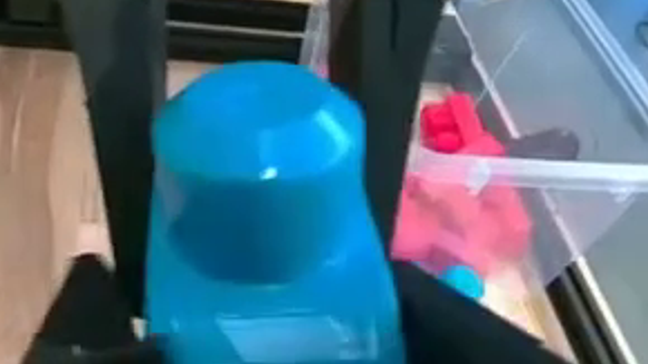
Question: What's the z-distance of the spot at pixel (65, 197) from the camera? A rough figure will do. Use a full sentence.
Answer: Looking through the camera, the spot at pixel (65, 197) is about 46 centimetres away.

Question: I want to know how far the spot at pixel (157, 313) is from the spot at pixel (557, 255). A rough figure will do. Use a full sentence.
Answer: The straight-line distance between the spot at pixel (157, 313) and the spot at pixel (557, 255) is 42 centimetres.

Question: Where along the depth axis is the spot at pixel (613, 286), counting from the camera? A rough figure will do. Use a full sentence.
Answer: In this image, the depth of the spot at pixel (613, 286) is roughly 178 centimetres.

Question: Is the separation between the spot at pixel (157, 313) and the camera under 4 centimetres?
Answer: no

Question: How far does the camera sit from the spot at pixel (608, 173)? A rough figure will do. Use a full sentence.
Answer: Relative to the camera, the spot at pixel (608, 173) sits at a depth of 38 centimetres.

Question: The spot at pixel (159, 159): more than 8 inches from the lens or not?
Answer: no

